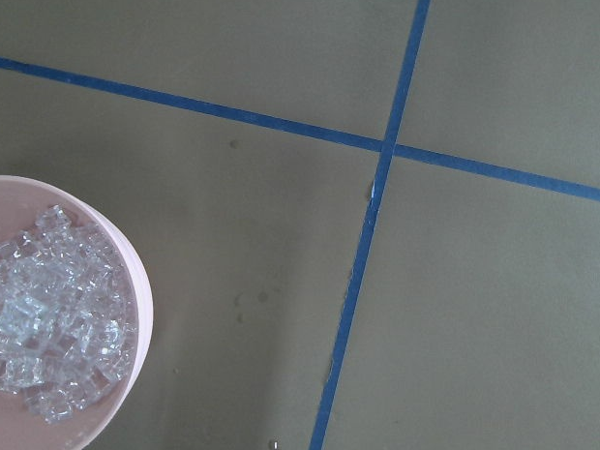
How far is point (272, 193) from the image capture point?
38.6 centimetres

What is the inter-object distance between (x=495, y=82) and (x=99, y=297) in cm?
36.7

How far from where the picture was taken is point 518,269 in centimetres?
37.1

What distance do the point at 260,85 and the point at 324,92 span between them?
0.06 metres

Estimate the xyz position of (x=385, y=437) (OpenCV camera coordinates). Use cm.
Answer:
(7.2, 17.9, 37.5)

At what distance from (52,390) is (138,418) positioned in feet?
0.26

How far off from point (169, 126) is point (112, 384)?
218 millimetres

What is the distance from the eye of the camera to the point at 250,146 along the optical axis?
1.273ft

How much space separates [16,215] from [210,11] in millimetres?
236

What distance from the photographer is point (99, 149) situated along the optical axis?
0.40 m

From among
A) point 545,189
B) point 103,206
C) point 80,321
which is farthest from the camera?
point 103,206

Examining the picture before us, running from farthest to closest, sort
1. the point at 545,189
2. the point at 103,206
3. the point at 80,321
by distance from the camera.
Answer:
the point at 103,206 > the point at 545,189 > the point at 80,321

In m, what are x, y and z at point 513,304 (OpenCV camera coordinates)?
(0.177, 0.066, 0.371)

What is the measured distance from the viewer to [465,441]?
0.37 m

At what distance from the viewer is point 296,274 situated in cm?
38.3

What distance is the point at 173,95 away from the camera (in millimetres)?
393

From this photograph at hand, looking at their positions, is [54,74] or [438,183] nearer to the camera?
[438,183]

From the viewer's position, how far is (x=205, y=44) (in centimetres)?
39.3

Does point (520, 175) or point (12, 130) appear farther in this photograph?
point (12, 130)

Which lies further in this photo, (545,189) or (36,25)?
(36,25)

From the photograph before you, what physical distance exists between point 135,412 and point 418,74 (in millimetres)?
381

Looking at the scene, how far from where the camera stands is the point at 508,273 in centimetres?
37.2

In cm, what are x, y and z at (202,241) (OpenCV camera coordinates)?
(-8.5, 1.4, 38.9)
